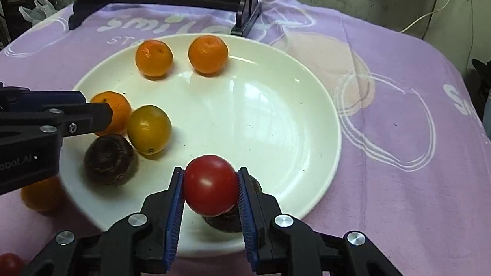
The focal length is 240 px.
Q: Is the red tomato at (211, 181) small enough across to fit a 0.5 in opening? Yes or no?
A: No
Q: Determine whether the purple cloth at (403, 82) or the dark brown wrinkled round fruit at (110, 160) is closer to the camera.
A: The dark brown wrinkled round fruit is closer to the camera.
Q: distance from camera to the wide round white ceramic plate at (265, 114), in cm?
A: 23.7 cm from the camera.
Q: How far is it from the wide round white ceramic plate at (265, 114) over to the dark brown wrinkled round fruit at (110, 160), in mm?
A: Just about 150 mm.
